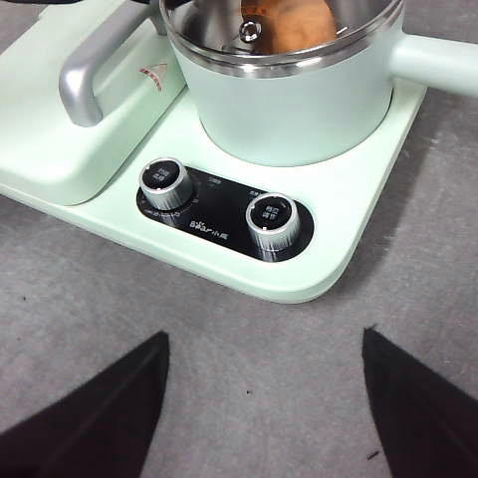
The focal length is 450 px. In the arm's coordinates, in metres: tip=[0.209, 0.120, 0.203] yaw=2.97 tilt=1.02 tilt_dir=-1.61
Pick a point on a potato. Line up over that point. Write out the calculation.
Potato: at (285, 20)
Spot straight below the gripper: (325, 468)
Offset right in the picture ≈ 0.006 m, after correcting for the viewing angle (in raw pixels, the point is left of the landing spot)
Offset up in the picture ≈ 0.229 m
Picture right, in the arm's axes = (cos(yaw), sin(yaw)) = (cos(2.97), sin(2.97)) = (-0.985, 0.171)
Picture up, in the arm's axes = (-sin(yaw), cos(yaw)) = (-0.171, -0.985)
Move = offset right * picture right + offset up * picture up = 0.006 * (-0.985, 0.171) + 0.229 * (-0.171, -0.985) = (-0.045, -0.225) m
New position = tip + move = (0.209, 0.120) + (-0.045, -0.225) = (0.164, -0.105) m
Distance to move = sqrt((-0.045)^2 + (-0.225)^2) = 0.229 m
Lined up to begin with (within 0.02 m)? 0.229 >= 0.02, so no
